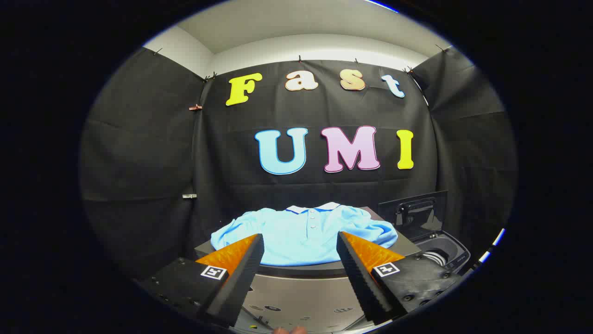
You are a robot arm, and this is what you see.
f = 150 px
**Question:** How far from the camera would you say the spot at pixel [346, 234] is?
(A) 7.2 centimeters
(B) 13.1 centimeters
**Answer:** B

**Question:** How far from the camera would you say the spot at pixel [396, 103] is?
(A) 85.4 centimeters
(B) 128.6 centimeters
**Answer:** A

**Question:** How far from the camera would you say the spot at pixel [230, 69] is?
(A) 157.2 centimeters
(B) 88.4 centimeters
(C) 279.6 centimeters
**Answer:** B

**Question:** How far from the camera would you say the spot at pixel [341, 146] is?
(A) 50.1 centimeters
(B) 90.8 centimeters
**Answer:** B

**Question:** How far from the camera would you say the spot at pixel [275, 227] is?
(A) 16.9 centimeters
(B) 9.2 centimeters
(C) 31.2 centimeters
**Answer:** C

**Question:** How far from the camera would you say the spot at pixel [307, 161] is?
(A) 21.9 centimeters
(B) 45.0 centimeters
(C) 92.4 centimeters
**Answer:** C

